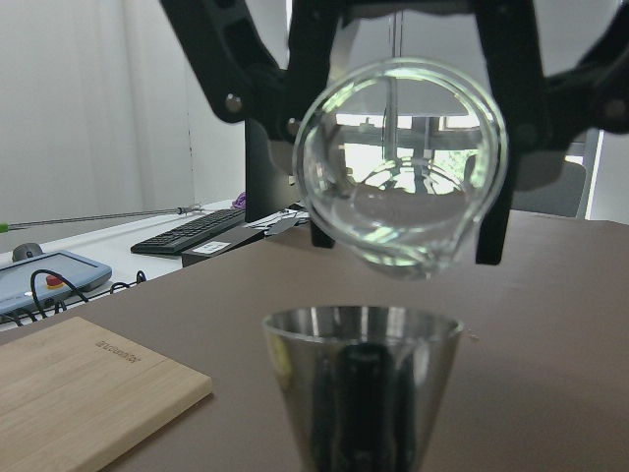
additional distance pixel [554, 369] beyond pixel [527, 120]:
30.1 cm
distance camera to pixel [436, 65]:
19.9 cm
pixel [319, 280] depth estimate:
73.8 cm
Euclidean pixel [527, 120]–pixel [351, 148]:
7.6 cm
